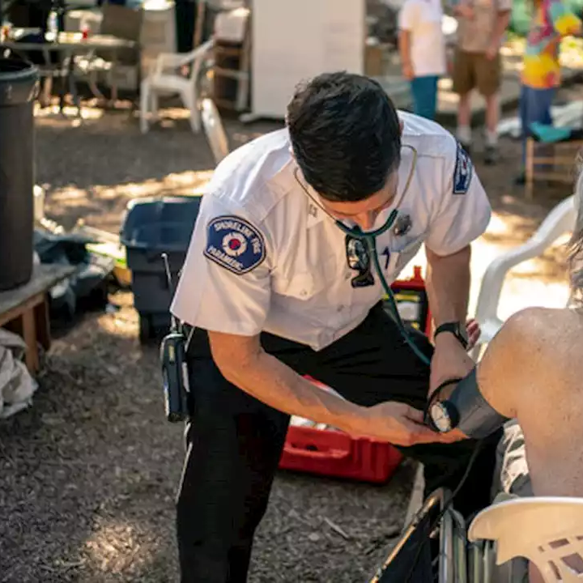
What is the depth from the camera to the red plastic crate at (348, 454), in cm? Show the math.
Edge pixels: (285, 440), (396, 470)
Real size across the view ≈ 37.3 cm
Size in pixels = sqrt((396 - 285)^2 + (470 - 440)^2) = 115 px
Focal length ≈ 1110 px
Depth = focal length * real size / size in pixels = 1110 * 37.3 / 115 = 360.0 cm
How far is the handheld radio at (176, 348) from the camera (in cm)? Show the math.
Edge pixels: (167, 255), (167, 420)
Real size across the view ≈ 37.7 cm
Size in pixels = 420 - 255 = 165 px
Depth = focal length * real size / size in pixels = 1110 * 37.7 / 165 = 253.6 cm
